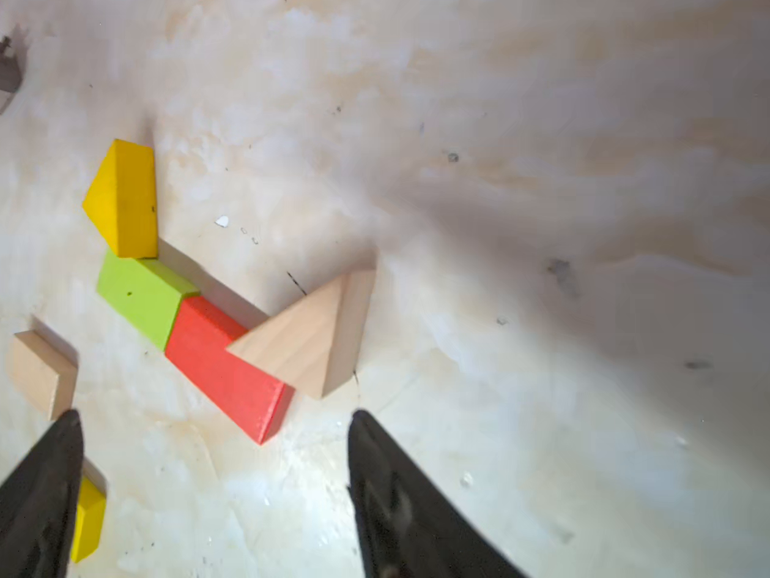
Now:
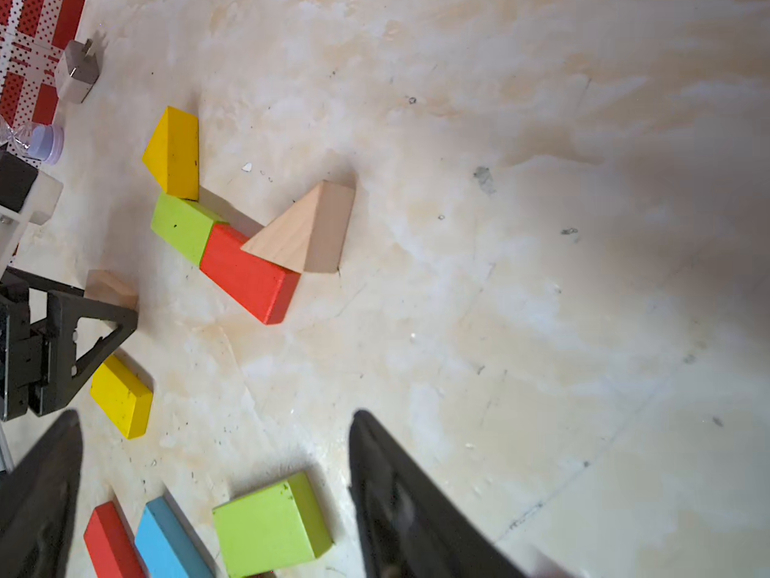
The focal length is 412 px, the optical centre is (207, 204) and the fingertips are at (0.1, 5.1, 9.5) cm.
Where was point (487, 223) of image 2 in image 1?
[570, 338]
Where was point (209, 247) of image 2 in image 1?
[177, 329]
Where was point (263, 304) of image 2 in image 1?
[255, 418]
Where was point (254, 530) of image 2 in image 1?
out of view
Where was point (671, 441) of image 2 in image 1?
out of view
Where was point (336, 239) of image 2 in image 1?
[354, 337]
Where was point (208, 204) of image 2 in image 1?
[171, 263]
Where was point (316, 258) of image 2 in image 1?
[335, 375]
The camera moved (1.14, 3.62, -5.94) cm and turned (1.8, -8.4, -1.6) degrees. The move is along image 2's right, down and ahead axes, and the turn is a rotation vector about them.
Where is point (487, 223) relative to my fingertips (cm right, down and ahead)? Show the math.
In image 1: (570, 338)
Lens distortion: small
Corrected for the turn = (570, 338) rotated by (-1.8, 8.4, 1.6) degrees = (695, 389)
Shift in x = 695 - 487 = 208 px
Pixels from centre = 695 - 207 = 488 px
Depth = (focal length * move right - pixels from centre * move ahead) / shift = (412 * 1.14 - 488 * (-5.94)) / 208 = (469.68 - (-2898.72)) / 208 = 3368.4 / 208 = 16.2 cm
Right of the camera = (x - centre x) * depth / focal length = (487 - 207) * 16.2 / 412 = 11.0 cm
Down from the camera = (y - centre y) * depth / focal length = (223 - 204) * 16.2 / 412 = 0.7 cm
Offset = (right, down, depth) - fingertips = (11.0, 0.7, 16.2) - (0.1, 5.1, 9.5) = (10.9, -4.4, 6.7) cm
Would closing now pinch that exact spot? no
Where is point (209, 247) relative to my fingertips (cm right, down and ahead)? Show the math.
In image 1: (177, 329)
Lens distortion: small
Corrected for the turn = (177, 329) rotated by (-1.8, 8.4, 1.6) degrees = (234, 343)
Shift in y = 343 - 247 = 96 px
Pixels from centre = 343 - 204 = 139 px
Depth = (focal length * move down - pixels from centre * move ahead) / shift = (412 * 3.62 - 139 * (-5.94)) / 96 = (1491.44 - (-825.66)) / 96 = 2317.1 / 96 = 24.1 cm
Right of the camera ~ 0.1 cm
Down from the camera ~ 2.3 cm
Offset = (right, down, depth) - fingertips = (0.1, 2.3, 24.1) - (0.1, 5.1, 9.5) = (0.0, -2.8, 14.6) cm
Would closing now pinch that exact spot? no
